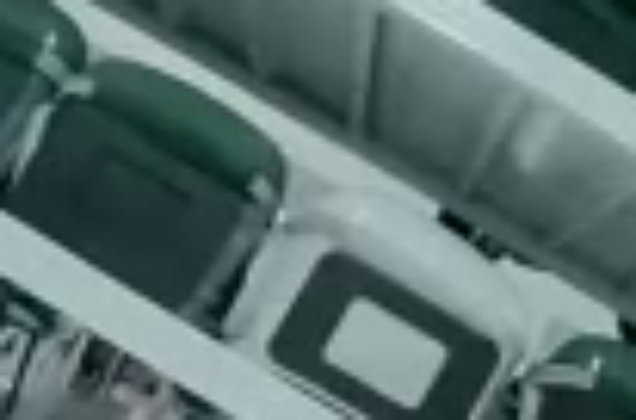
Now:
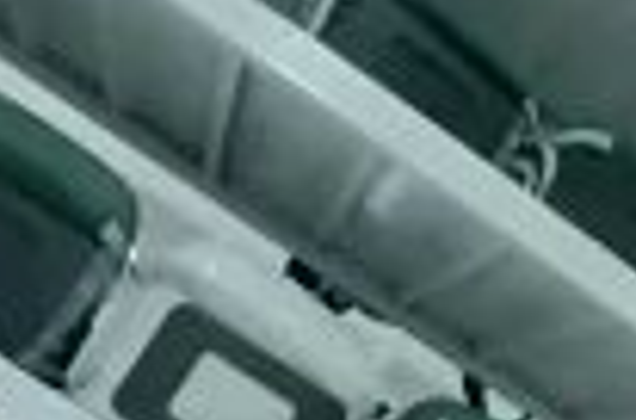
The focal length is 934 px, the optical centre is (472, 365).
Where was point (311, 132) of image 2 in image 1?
[453, 78]
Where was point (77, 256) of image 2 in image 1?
[228, 211]
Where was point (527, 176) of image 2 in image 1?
out of view
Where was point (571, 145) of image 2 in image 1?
out of view
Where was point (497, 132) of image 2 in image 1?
out of view
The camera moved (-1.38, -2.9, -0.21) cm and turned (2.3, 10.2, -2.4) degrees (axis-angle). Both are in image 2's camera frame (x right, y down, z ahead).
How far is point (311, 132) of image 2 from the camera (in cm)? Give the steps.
In image 1: (453, 78)
Lens distortion: too large to triangulate
Depth ≈ 108.8 cm
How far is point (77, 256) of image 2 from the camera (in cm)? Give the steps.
In image 1: (228, 211)
Lens distortion: too large to triangulate
Depth ≈ 97.1 cm
